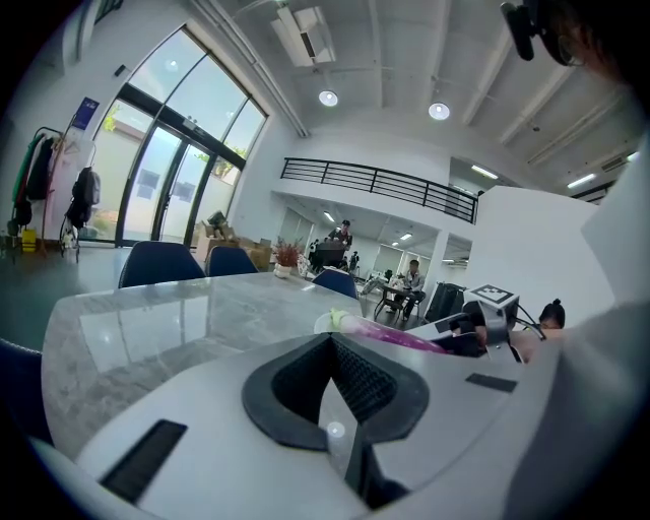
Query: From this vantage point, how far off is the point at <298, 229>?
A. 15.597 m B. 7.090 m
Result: B.
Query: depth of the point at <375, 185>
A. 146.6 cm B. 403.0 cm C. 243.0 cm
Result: B.
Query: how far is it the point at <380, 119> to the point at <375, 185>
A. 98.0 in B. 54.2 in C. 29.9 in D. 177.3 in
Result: A.
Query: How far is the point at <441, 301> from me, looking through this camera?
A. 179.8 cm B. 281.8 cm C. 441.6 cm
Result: B.
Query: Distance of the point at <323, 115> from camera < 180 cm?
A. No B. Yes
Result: A.
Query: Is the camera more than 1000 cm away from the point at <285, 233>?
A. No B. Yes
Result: A.
